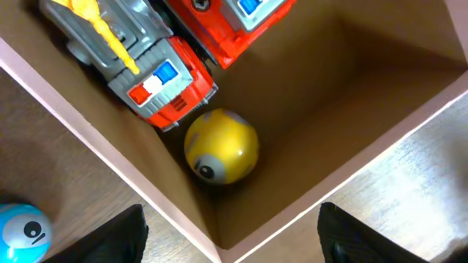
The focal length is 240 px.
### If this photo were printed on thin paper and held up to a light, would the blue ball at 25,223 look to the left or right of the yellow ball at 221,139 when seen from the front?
left

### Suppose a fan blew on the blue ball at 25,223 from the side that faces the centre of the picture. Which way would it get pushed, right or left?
left

